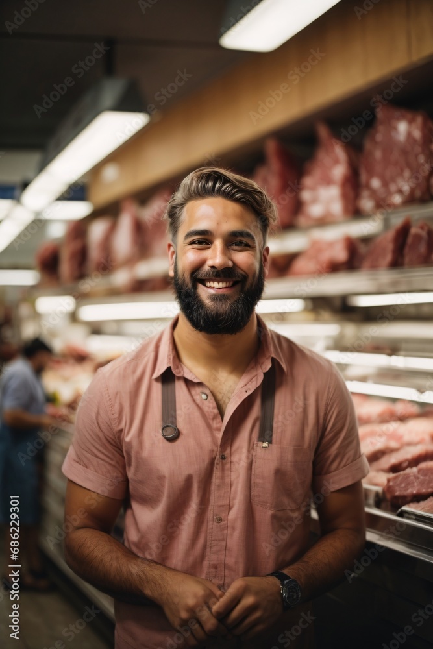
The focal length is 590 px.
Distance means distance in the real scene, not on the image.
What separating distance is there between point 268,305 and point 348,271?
42.9 inches

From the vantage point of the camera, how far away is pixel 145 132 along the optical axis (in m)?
5.65

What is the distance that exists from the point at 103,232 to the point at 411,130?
12.5ft

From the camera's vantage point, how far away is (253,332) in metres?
1.96

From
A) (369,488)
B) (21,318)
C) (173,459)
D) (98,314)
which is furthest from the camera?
(21,318)

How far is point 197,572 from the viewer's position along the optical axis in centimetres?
176

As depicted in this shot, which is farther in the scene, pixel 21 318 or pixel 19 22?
pixel 21 318

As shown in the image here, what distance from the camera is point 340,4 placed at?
3.18m

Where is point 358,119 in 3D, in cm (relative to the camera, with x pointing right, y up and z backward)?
(88, 127, -363)

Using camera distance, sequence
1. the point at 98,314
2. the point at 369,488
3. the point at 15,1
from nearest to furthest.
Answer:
the point at 369,488 → the point at 15,1 → the point at 98,314

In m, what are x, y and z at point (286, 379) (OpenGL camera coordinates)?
(0.23, -0.18, -1.91)

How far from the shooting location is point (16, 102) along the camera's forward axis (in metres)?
5.86

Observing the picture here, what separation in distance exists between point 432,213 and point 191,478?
5.69 ft

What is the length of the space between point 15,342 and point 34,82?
7.68m

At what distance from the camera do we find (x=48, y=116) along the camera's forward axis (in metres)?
6.26

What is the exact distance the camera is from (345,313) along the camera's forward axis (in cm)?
398

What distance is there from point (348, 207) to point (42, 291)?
449cm

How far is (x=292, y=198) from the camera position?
3.77m

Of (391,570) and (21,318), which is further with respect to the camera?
(21,318)

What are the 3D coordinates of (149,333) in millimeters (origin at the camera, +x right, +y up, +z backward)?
(-628, -82, -5508)

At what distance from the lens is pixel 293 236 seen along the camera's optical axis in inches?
146

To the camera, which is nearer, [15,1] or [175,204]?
[175,204]

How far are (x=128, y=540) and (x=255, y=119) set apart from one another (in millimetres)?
3024
